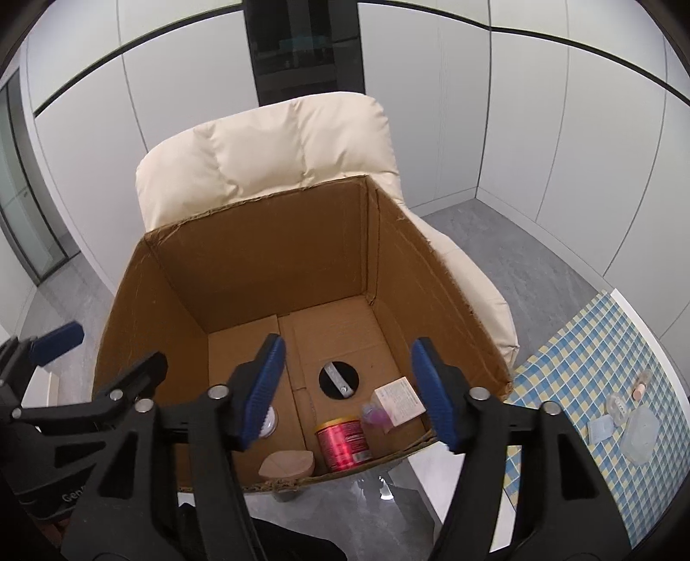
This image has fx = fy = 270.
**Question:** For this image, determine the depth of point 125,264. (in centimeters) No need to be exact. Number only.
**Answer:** 73

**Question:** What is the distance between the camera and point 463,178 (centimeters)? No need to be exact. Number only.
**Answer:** 129

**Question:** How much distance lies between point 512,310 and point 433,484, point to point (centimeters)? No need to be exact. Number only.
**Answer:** 86

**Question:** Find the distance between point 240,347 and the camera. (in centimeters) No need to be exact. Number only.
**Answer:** 38

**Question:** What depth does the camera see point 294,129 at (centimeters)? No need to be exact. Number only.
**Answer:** 45

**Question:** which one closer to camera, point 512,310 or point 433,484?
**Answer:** point 433,484

